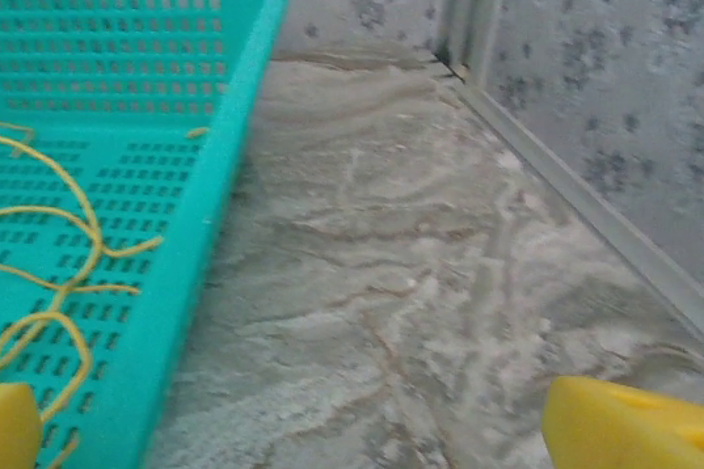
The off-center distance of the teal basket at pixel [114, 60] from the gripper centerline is 10.8cm left.
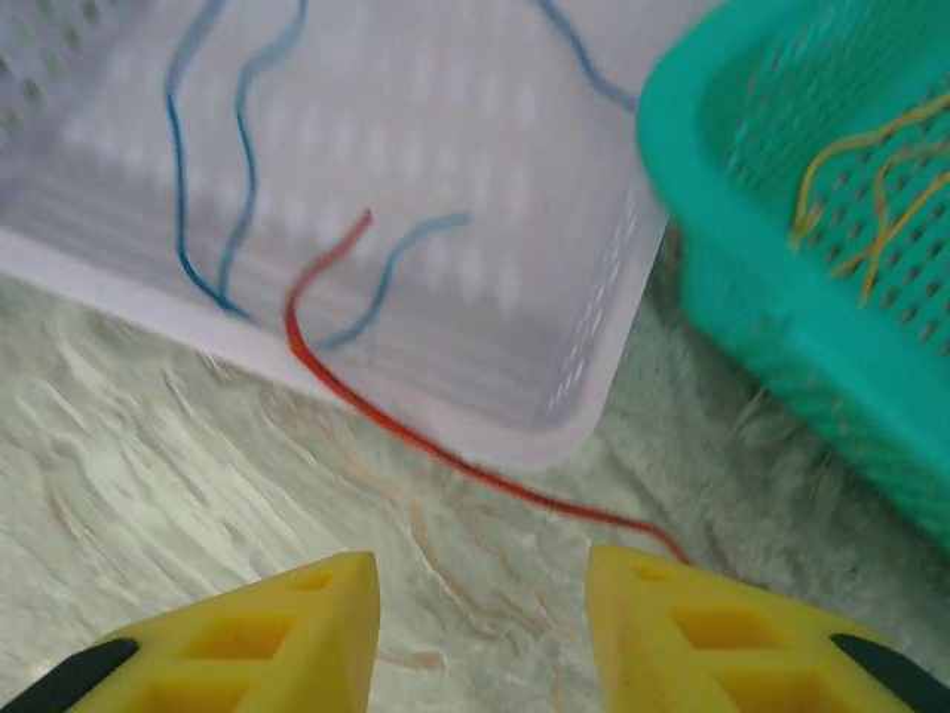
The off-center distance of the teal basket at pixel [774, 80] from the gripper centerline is 8.2cm right.
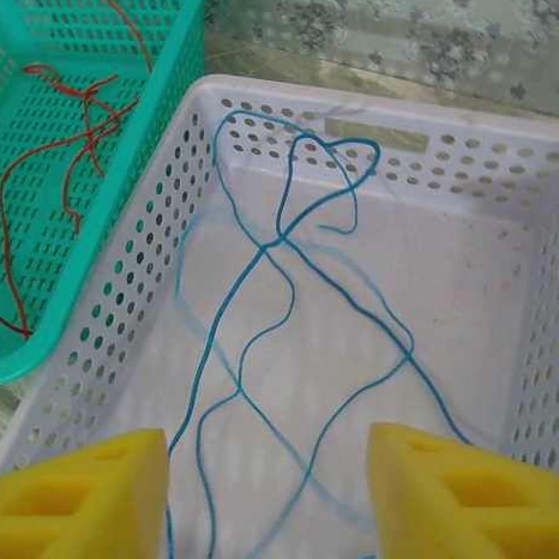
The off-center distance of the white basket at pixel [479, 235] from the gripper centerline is 14.9cm right.
